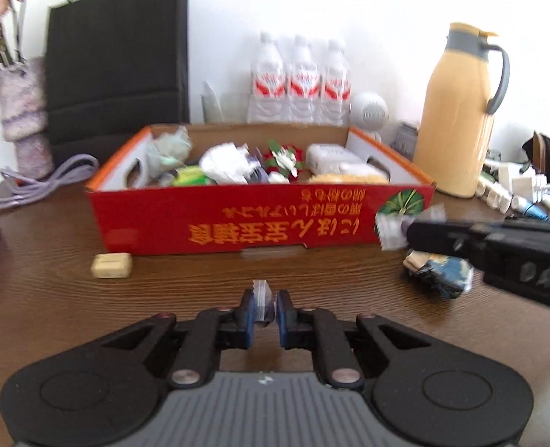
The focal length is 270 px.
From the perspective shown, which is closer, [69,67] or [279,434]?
[279,434]

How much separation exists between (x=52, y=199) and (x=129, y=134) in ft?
0.529

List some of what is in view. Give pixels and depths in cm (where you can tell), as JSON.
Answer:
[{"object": "small clear packet", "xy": [262, 299]}, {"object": "beige block", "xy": [111, 265], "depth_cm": 20.1}, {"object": "red cardboard box", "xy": [231, 221], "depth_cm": 22.1}]

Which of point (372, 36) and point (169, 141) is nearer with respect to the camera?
point (169, 141)

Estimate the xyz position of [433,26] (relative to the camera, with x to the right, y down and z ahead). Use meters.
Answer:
(0.366, -0.454, 0.425)

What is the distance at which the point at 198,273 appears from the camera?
21.9cm

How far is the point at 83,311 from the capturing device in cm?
16.9

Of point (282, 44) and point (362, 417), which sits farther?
point (282, 44)

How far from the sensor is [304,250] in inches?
9.92

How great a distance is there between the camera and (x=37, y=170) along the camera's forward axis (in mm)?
369

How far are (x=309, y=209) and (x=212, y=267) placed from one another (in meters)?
0.095

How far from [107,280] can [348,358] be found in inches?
8.35

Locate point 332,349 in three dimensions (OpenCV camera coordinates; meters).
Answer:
(0.017, 0.036, 0.072)

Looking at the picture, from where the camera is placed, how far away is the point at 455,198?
1.299ft

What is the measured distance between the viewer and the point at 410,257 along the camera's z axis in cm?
22.1

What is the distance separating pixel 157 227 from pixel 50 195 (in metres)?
0.281

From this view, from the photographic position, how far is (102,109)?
34.3 cm

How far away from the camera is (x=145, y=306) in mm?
184
